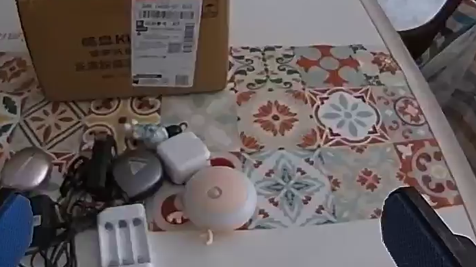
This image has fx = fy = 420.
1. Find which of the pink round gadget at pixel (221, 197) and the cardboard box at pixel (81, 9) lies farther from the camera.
cardboard box
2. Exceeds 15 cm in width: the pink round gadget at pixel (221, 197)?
no
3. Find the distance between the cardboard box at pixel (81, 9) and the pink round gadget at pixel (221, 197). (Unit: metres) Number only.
0.243
